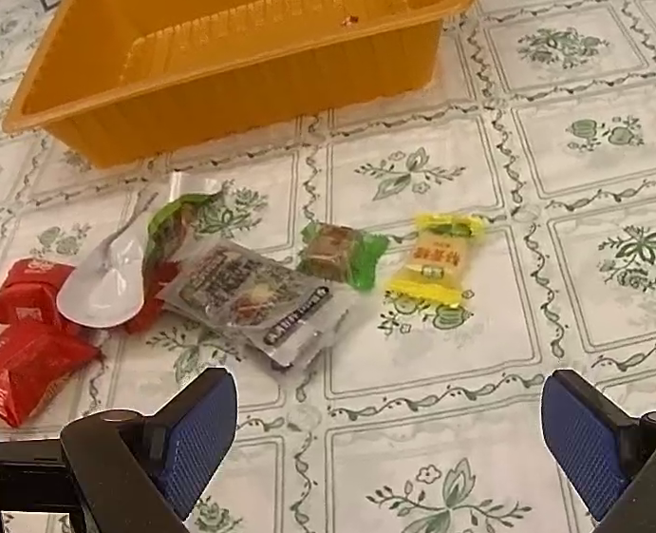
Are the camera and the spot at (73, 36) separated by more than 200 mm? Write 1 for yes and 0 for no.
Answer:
1
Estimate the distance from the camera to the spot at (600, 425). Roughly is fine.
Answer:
101 mm
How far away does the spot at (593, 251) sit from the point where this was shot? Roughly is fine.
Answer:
280 mm
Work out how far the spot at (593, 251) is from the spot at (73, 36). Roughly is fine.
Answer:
368 mm
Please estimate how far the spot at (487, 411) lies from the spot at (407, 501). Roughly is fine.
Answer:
44 mm
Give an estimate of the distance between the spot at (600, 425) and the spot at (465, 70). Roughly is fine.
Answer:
322 mm
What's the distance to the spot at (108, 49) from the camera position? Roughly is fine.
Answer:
490 mm
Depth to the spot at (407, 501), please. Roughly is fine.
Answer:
233 mm
